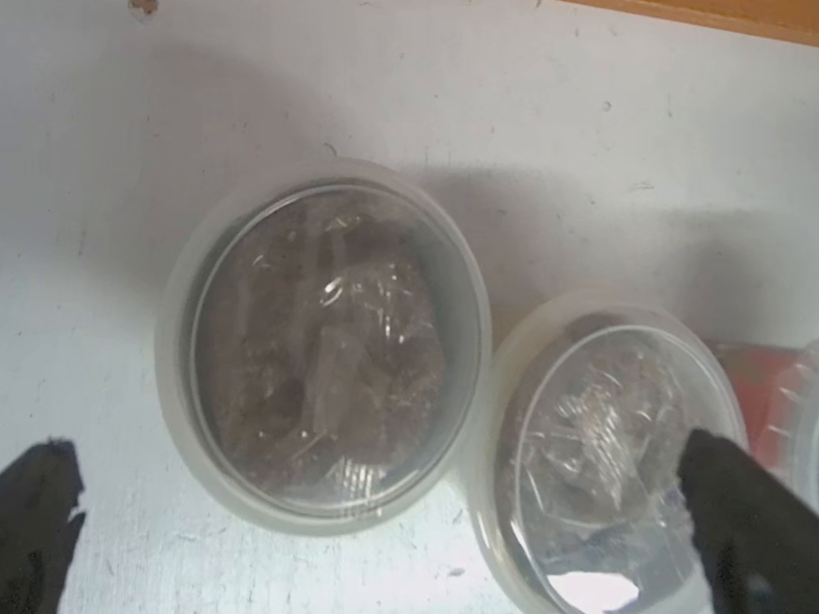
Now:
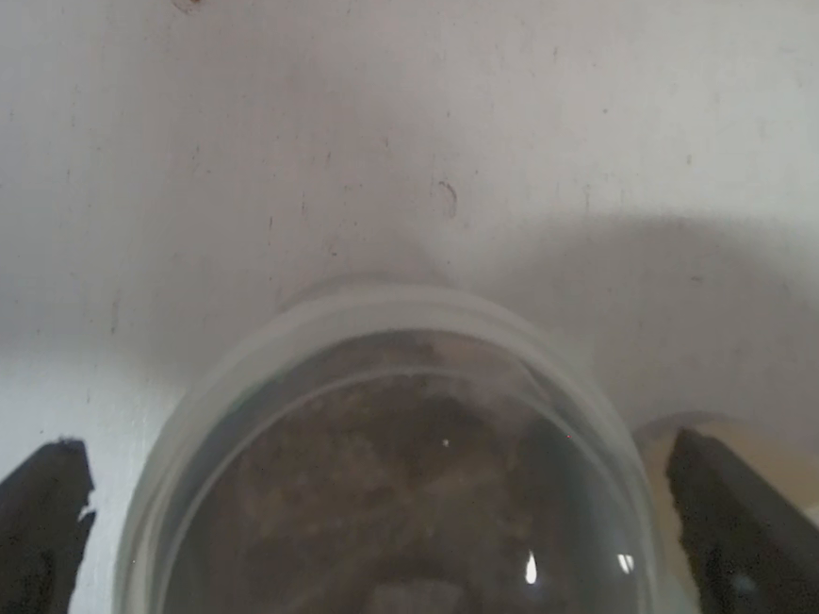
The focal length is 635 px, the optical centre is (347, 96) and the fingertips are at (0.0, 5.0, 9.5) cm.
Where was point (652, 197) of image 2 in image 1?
[469, 155]
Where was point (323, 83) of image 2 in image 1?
[241, 73]
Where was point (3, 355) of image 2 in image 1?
out of view
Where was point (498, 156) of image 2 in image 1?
[364, 126]
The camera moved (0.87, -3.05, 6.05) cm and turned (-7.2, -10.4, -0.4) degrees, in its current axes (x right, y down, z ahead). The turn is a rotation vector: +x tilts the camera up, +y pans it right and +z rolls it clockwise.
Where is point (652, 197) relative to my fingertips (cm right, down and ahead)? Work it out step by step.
Same point in image 1: (469, 155)
Lens distortion: small
Without the rotation = (469, 155) rotated by (7.2, 10.4, 0.4) degrees = (593, 77)
Shift in y = 77 - 197 = -120 px
Pixels from centre = 77 - 96 = -19 px
Depth = (focal length · move down - pixels from centre · move ahead) / shift = (635 · (-3.05) - (-19) · 6.05) / (-120) = (-1936.75 - (-114.95)) / (-120) = -1821.8 / (-120) = 15.2 cm
Right of the camera ≈ 7.2 cm
Down from the camera ≈ 2.2 cm
From the fingertips = (right, down, depth) - fingertips = (7.2, 2.2, 15.2) - (0.0, 5.0, 9.5) = (7.2, -2.8, 5.7) cm
Between the fingers? no
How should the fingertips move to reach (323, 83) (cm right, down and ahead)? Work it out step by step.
Same point in image 1: (241, 73)
Lens distortion: small
Without the rotation = (241, 73) rotated by (7.2, 10.4, 0.4) degrees = (357, -7)
Shift in y = -7 - 83 = -90 px
Pixels from centre = -7 - 96 = -103 px
Depth = (focal length · move down - pixels from centre · move ahead) / shift = (635 · (-3.05) - (-103) · 6.05) / (-90) = (-1936.75 - (-623.15)) / (-90) = -1313.6 / (-90) = 14.6 cm
Right of the camera = (x - centre x) · depth / focal length = (323 - 347) · 14.6 / 635 = -0.6 cm
Down from the camera = (y - centre y) · depth / focal length = (83 - 96) · 14.6 / 635 = -0.3 cm
From the fingertips = (right, down, depth) - fingertips = (-0.6, -0.3, 14.6) - (0.0, 5.0, 9.5) = (-0.6, -5.3, 5.1) cm
Between the fingers? no
